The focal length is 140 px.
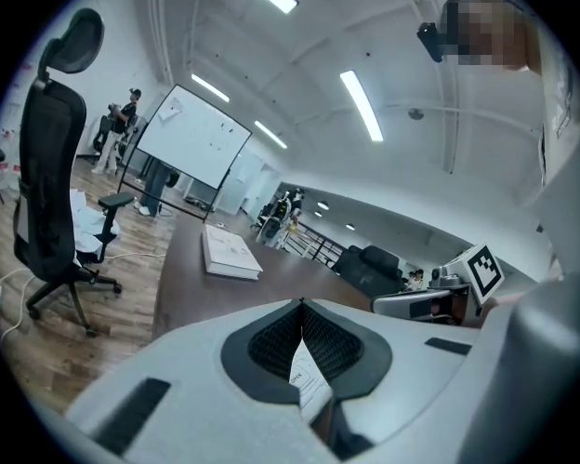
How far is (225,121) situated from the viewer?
1.408 meters

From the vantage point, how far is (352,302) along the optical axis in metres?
0.676

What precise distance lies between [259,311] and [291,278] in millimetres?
547

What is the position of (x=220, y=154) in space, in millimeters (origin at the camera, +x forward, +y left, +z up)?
(1559, 887, 975)

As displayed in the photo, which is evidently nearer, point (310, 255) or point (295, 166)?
point (310, 255)

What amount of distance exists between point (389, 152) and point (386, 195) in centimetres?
119.2

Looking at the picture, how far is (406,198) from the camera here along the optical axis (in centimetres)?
226.5

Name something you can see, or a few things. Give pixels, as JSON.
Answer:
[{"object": "pack", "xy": [310, 385]}]

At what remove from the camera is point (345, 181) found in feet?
11.160

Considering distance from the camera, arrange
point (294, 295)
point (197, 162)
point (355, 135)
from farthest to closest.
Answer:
point (355, 135)
point (197, 162)
point (294, 295)

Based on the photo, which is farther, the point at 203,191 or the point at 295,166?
the point at 295,166

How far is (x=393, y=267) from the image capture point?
0.918 meters

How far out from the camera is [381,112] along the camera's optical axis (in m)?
1.868

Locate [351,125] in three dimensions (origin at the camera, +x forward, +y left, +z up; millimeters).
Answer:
(2698, -1452, 2548)

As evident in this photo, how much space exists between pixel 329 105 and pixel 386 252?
342.1cm

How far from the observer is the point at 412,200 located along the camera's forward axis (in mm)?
2178

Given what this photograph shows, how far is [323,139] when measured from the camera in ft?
12.386

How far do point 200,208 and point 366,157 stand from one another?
4532 millimetres
